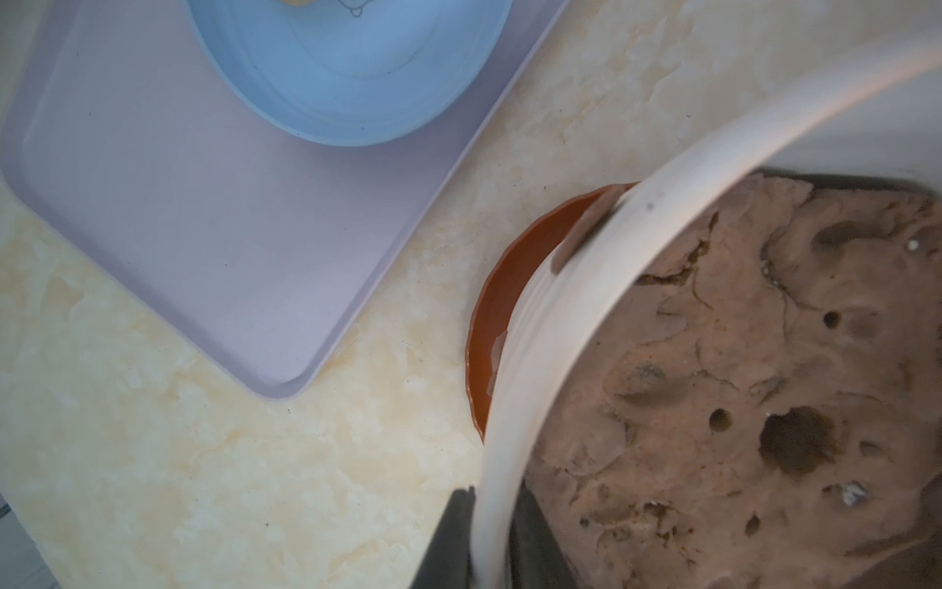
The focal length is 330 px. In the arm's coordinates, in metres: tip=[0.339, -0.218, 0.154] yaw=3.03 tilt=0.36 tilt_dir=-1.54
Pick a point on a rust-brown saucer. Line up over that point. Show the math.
Rust-brown saucer: at (483, 316)
Going straight down, the gripper lands at: (489, 368)
Gap right in the picture: about -0.004 m
Gap up in the picture: about 0.033 m
Picture right, in the arm's axes = (cos(yaw), sin(yaw)) = (cos(3.03), sin(3.03)) = (-0.994, 0.111)
Picture up, in the arm's axes = (-sin(yaw), cos(yaw)) = (-0.111, -0.994)
Move = gap right * picture right + gap up * picture up = -0.004 * (-0.994, 0.111) + 0.033 * (-0.111, -0.994) = (0.000, -0.033) m
Goal = tip + move = (0.339, -0.218) + (0.000, -0.033) = (0.339, -0.251) m
Length of the move = sqrt(0.000^2 + (-0.033)^2) = 0.033 m
Already lined up (within 0.02 m)? 0.033 >= 0.02, so no
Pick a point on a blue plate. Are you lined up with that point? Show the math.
Blue plate: at (352, 76)
Going straight down, the gripper lands at: (489, 368)
Gap right in the picture: about -0.084 m
Gap up in the picture: about 0.171 m
Picture right, in the arm's axes = (cos(yaw), sin(yaw)) = (cos(3.03), sin(3.03)) = (-0.994, 0.111)
Picture up, in the arm's axes = (-sin(yaw), cos(yaw)) = (-0.111, -0.994)
Move = gap right * picture right + gap up * picture up = -0.084 * (-0.994, 0.111) + 0.171 * (-0.111, -0.994) = (0.065, -0.179) m
Goal = tip + move = (0.339, -0.218) + (0.065, -0.179) = (0.404, -0.397) m
Length of the move = sqrt(0.065^2 + (-0.179)^2) = 0.190 m
Lined up (within 0.02 m)? 0.190 >= 0.02, so no
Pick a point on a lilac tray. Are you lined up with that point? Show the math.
Lilac tray: at (178, 203)
Going straight down, the gripper lands at: (489, 368)
Gap right in the picture: about -0.212 m
Gap up in the picture: about 0.104 m
Picture right, in the arm's axes = (cos(yaw), sin(yaw)) = (cos(3.03), sin(3.03)) = (-0.994, 0.111)
Picture up, in the arm's axes = (-sin(yaw), cos(yaw)) = (-0.111, -0.994)
Move = gap right * picture right + gap up * picture up = -0.212 * (-0.994, 0.111) + 0.104 * (-0.111, -0.994) = (0.199, -0.127) m
Goal = tip + move = (0.339, -0.218) + (0.199, -0.127) = (0.538, -0.345) m
Length of the move = sqrt(0.199^2 + (-0.127)^2) = 0.236 m
Lined up (within 0.02 m)? 0.236 >= 0.02, so no
